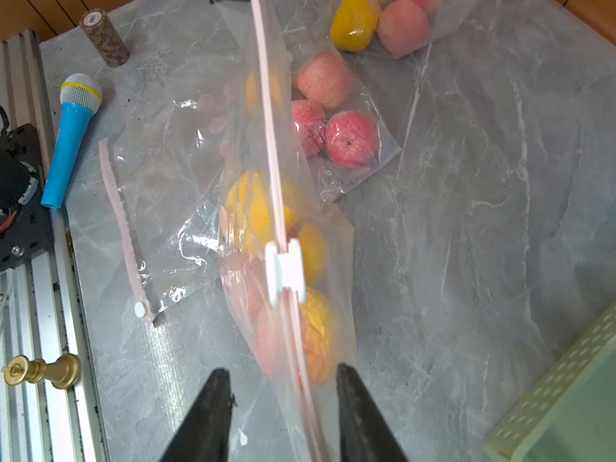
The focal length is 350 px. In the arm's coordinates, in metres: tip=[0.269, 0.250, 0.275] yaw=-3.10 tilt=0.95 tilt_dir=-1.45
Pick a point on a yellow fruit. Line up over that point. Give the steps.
Yellow fruit: pixel (354, 23)
Going straight down, the gripper lands at: (316, 387)
Gap right in the image ≈ 0.064 m
Gap up in the image ≈ 0.386 m
Image right, in the arm's axes = (cos(yaw), sin(yaw)) = (cos(-3.10), sin(-3.10)) = (-0.999, -0.042)
Image up, in the arm's axes = (-sin(yaw), cos(yaw)) = (0.042, -0.999)
Move = gap right × image right + gap up × image up = 0.064 × (-0.999, -0.042) + 0.386 × (0.042, -0.999) = (-0.048, -0.388) m
Goal = tip + move = (0.269, 0.250) + (-0.048, -0.388) = (0.221, -0.138) m
Length of the move = √((-0.048)² + (-0.388)²) = 0.391 m
Lined up before moving (within 0.02 m)? 0.391 ≥ 0.02, so no
